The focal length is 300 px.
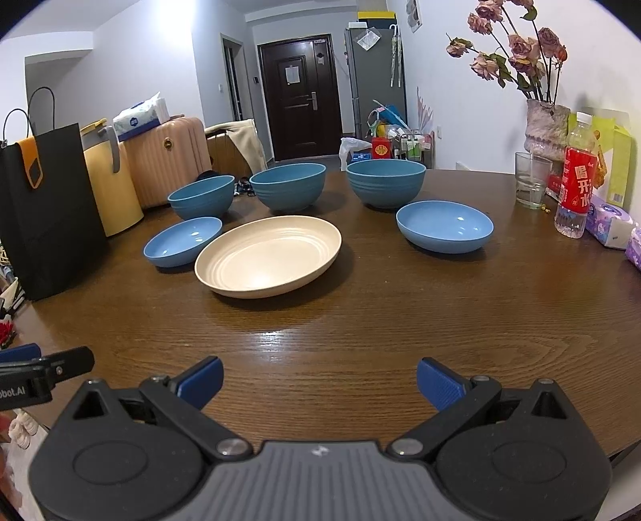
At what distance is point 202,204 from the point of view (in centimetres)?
52.1

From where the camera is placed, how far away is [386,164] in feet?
1.85

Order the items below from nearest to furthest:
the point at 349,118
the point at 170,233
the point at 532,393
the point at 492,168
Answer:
the point at 532,393
the point at 170,233
the point at 492,168
the point at 349,118

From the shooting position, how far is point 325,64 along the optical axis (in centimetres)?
371.5

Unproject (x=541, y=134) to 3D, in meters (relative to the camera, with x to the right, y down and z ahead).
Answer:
(0.529, -0.373, 0.497)

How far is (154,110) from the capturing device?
1.890 feet

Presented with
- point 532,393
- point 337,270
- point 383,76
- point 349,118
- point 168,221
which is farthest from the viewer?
point 349,118

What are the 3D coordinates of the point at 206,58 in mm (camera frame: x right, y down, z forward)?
(-1203, -2414, 2237)

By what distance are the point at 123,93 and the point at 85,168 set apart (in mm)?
2890

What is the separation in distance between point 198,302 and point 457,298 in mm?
308

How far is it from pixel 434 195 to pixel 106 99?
11.926 feet

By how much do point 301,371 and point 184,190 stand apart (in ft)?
1.76

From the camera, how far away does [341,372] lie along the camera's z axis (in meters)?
0.25

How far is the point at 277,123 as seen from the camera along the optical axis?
14.217 feet

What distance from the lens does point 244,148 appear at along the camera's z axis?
2.904 ft

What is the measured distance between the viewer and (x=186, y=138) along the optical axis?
2.131 ft

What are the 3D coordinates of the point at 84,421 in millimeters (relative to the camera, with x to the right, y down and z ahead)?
(-59, 33, 51)

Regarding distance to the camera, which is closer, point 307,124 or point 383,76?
point 383,76

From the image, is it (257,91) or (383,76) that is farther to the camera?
(257,91)

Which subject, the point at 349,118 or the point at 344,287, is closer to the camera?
the point at 344,287

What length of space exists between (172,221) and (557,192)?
0.91m

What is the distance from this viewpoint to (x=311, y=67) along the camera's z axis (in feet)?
12.31

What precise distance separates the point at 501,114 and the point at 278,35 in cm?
446.4
